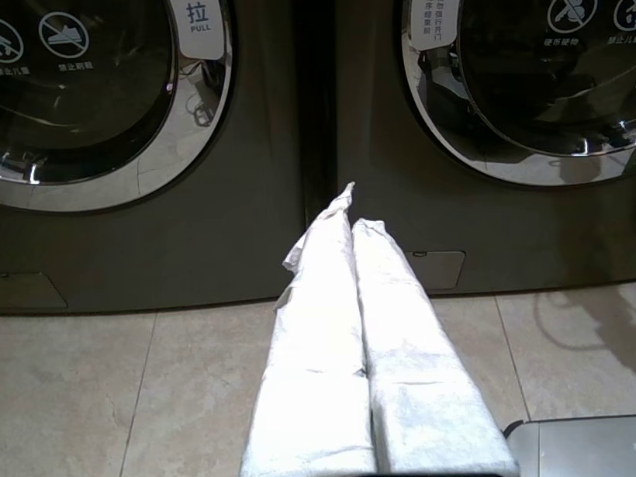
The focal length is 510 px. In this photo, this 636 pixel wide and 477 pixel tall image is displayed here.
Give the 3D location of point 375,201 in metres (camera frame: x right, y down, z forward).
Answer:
(0.093, -0.060, 0.814)

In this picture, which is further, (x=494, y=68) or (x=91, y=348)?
(x=91, y=348)

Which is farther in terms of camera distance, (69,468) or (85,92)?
(69,468)

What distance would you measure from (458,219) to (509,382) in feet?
1.023

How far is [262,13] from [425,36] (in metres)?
0.194

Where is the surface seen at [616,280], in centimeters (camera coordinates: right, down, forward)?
(59.5, 8.4, 100.7)

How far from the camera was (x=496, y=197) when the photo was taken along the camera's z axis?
2.658 feet

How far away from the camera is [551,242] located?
901 millimetres

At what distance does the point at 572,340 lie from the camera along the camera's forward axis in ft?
3.099

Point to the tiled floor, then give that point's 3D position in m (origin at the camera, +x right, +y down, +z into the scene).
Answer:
[39,404], at (-0.510, 0.304, 0.890)

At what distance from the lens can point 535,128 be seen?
2.330ft

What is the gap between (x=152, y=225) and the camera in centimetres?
81.8

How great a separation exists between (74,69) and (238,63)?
204mm

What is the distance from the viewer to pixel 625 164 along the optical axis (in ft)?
2.476

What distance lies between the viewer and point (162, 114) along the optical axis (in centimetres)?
67.0

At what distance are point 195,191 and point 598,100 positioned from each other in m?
0.586

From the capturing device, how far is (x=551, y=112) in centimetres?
69.5

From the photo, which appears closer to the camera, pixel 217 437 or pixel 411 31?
pixel 411 31
